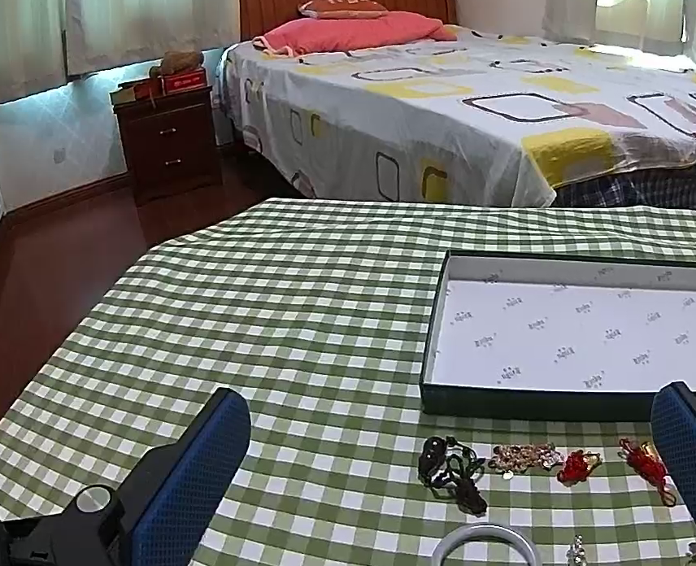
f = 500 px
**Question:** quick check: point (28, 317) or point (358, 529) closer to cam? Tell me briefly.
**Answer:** That's point (358, 529).

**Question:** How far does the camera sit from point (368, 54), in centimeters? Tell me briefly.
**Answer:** Its depth is about 187.1cm.

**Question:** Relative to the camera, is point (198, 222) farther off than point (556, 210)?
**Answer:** yes

